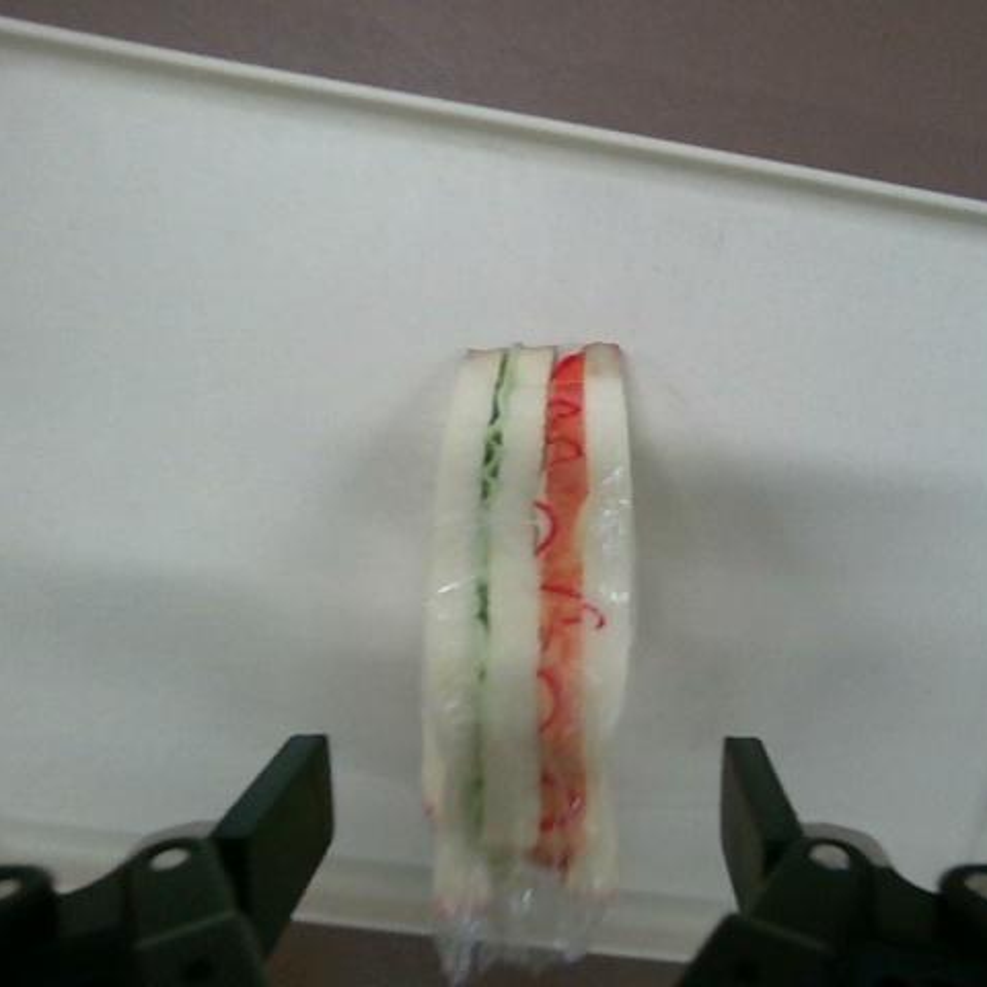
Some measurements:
TCP lateral offset to the cream tray at [198, 412] - left by 10.8 cm
distance, fingertips to the sandwich at [529, 640] - 2.6 cm
forward gap from the fingertips along the approach axis to the cream tray at [198, 412] - 9.2 cm
